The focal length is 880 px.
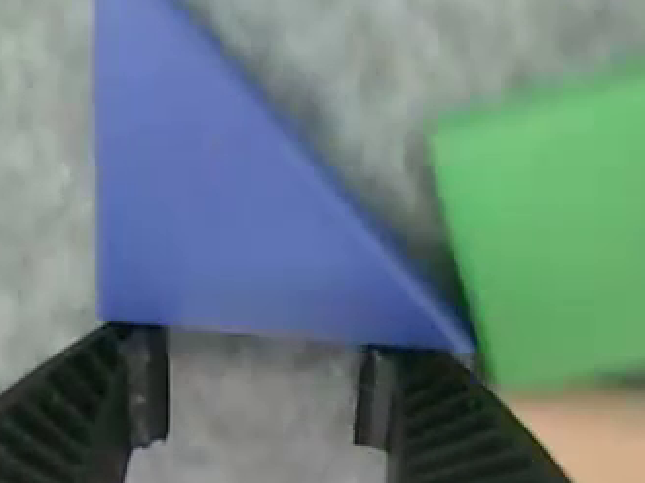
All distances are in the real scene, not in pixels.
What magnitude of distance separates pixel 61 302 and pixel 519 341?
6.3 cm

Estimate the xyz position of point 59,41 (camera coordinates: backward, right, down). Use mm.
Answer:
(-104, -32, -25)

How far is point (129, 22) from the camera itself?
0.096 metres

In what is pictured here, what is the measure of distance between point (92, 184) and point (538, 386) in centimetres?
6.5

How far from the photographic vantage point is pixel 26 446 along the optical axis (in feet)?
0.315

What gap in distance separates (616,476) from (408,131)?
57 millimetres

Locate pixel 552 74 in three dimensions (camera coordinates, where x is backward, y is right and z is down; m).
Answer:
(-0.106, 0.027, -0.020)

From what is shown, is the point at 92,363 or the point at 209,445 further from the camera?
the point at 209,445

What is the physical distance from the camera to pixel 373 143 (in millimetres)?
111

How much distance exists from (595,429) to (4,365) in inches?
3.32

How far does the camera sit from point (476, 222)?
0.108 meters

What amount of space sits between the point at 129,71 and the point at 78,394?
4.0 cm

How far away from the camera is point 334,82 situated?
107mm

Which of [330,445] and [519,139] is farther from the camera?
[330,445]

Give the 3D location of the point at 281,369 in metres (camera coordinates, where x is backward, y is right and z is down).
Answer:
(-0.130, -0.006, 0.019)

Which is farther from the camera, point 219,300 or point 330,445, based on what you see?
point 330,445

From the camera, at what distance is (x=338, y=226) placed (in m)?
0.110

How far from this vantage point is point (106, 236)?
0.110 m

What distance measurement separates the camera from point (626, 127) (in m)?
0.102

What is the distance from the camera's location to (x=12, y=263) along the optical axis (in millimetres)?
120
